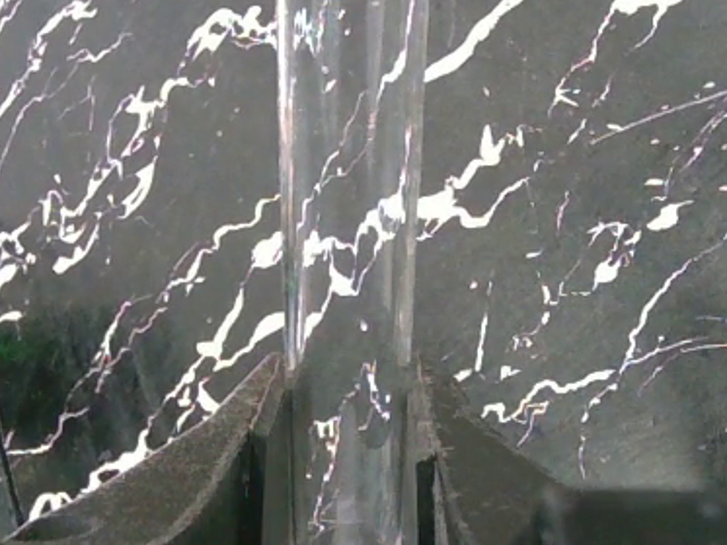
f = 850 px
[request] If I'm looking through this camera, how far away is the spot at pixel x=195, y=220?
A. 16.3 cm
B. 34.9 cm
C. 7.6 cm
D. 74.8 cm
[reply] B
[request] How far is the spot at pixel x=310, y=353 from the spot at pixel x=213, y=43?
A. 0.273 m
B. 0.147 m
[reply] A
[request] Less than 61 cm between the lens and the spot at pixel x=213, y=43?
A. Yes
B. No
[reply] A
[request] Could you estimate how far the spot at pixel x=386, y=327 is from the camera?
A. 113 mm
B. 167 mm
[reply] A
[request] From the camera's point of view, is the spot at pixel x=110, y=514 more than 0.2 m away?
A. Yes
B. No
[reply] B
